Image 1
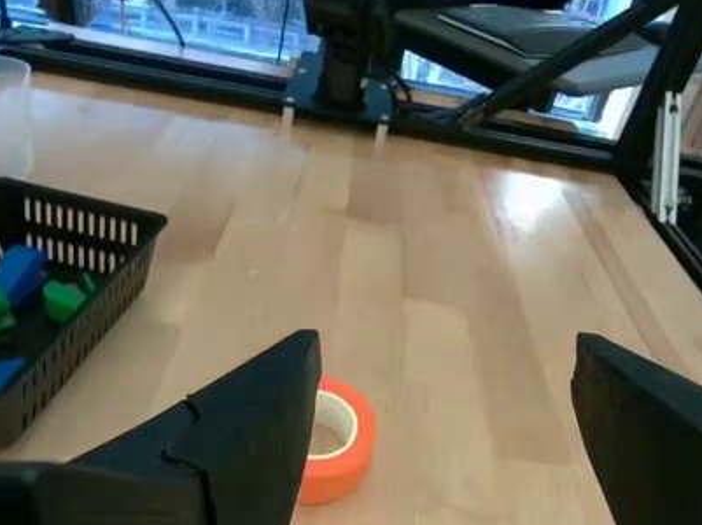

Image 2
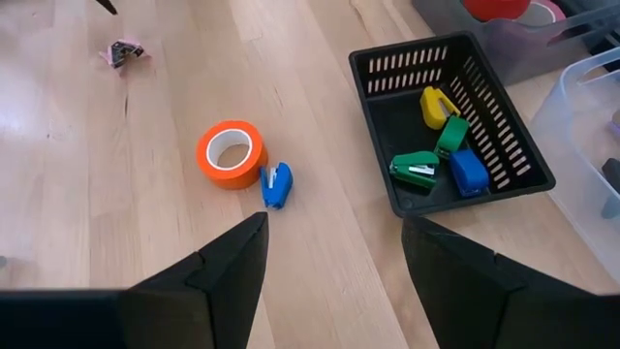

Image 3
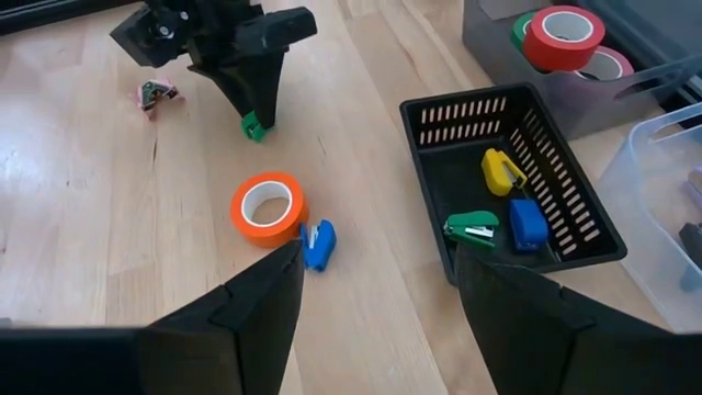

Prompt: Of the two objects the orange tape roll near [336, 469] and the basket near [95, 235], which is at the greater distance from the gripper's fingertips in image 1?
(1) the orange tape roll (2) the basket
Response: 2

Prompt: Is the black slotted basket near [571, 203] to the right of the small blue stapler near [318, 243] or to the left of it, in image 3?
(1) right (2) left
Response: 1

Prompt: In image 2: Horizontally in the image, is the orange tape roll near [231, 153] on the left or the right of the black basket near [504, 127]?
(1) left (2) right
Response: 1

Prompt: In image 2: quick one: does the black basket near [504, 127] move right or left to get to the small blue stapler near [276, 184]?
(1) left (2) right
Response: 1

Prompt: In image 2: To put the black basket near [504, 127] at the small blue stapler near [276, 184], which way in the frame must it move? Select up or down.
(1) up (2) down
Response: 2

